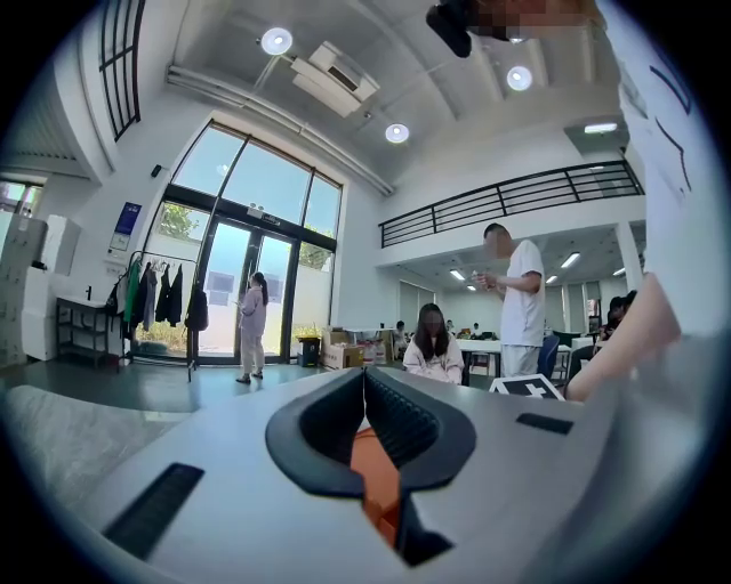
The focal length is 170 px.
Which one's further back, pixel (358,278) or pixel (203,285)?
pixel (358,278)
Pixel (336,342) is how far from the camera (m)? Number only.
3.09
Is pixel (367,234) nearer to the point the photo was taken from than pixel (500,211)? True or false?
False.
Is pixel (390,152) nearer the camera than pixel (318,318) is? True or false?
False.
